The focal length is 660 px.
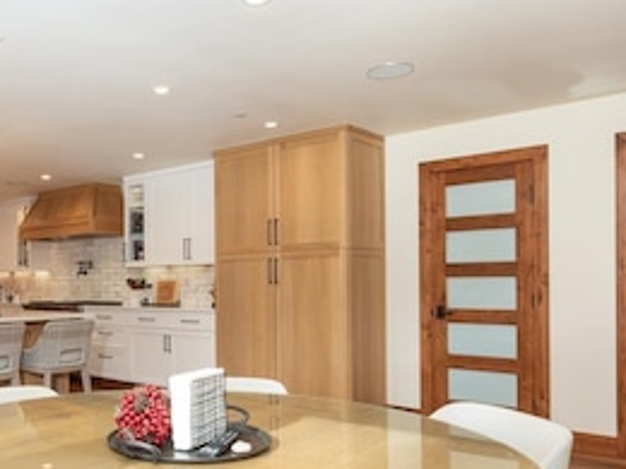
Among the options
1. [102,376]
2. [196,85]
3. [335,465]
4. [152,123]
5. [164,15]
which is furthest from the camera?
[102,376]

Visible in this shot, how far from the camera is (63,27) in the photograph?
9.69 ft

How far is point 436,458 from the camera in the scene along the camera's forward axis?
154 centimetres

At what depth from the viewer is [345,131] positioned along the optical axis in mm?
5166

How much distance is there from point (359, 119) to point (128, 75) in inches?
74.5

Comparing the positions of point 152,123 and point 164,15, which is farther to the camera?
point 152,123

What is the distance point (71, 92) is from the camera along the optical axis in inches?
155

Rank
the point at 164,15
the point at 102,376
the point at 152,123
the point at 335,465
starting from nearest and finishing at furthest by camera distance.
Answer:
the point at 335,465 → the point at 164,15 → the point at 152,123 → the point at 102,376

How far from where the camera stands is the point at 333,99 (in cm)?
449

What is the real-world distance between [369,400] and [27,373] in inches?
108

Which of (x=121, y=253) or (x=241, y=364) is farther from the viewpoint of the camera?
(x=121, y=253)

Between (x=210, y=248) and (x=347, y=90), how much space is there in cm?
262

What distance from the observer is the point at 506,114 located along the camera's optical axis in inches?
205

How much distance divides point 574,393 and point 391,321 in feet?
4.45

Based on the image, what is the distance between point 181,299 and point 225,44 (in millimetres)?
4148

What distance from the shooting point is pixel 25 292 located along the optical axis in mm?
8488

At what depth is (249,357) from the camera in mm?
5629

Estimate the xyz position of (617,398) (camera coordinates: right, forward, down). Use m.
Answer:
(1.86, 4.74, 1.07)

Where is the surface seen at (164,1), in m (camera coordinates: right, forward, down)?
(-0.65, 2.79, -0.99)

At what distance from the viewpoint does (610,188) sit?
15.9 ft

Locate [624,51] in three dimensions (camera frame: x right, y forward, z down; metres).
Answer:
(1.52, 3.94, -0.92)

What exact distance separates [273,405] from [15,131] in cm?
367
